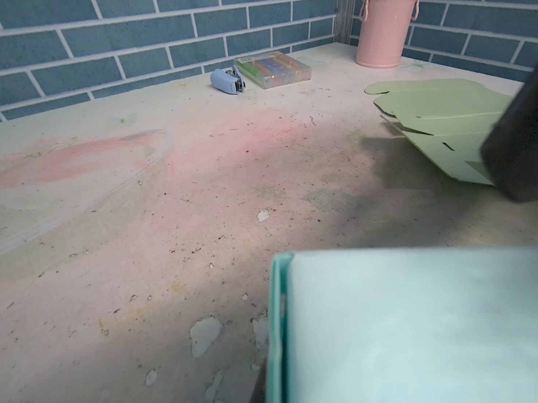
The flat green paper blank seen at (452, 115) is the target. How far do I shift sideways and vertically to align in m? I'd say 0.235 metres right and 0.064 metres up.
Project the fingertip-to-flat green paper blank seen at (452, 115) vector onto the approach axis: how long is it in m? Roughly 0.294 metres.
